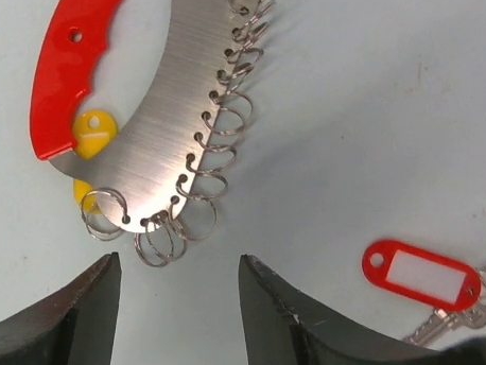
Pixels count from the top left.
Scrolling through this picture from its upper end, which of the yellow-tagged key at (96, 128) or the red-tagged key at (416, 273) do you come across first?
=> the yellow-tagged key
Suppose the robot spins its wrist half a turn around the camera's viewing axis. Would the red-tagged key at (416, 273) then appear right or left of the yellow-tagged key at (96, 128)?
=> left
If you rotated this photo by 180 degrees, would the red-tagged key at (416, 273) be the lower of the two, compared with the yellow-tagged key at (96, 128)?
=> no
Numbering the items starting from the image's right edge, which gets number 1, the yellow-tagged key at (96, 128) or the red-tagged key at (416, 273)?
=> the red-tagged key
